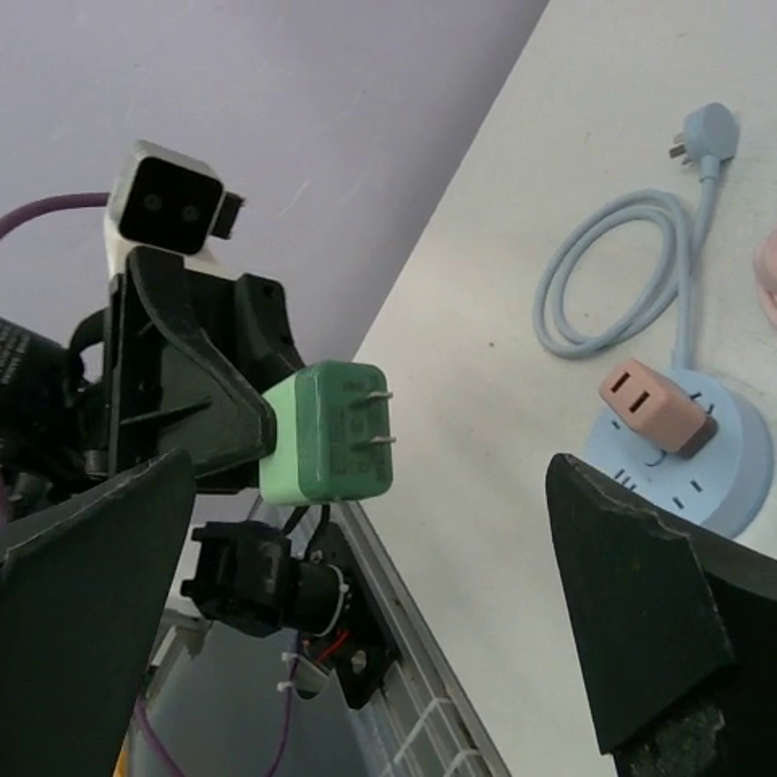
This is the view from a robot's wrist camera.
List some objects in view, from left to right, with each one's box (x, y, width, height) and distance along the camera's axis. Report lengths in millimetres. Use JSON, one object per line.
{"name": "blue round power strip", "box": [583, 369, 191, 168], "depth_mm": 306}
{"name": "pink plug adapter", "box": [599, 359, 118, 99], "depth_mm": 305}

